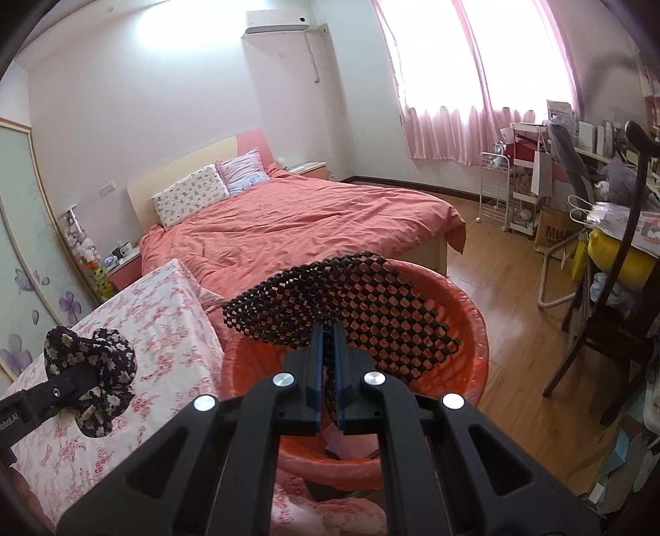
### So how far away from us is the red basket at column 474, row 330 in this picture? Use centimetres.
21.0 centimetres

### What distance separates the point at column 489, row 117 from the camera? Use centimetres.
145.5 centimetres

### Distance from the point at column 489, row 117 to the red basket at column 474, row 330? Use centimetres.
211.8 centimetres

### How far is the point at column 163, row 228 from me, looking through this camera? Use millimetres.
1863 millimetres

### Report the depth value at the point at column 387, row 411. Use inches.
2.4 inches

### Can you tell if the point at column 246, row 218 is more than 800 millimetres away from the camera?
yes

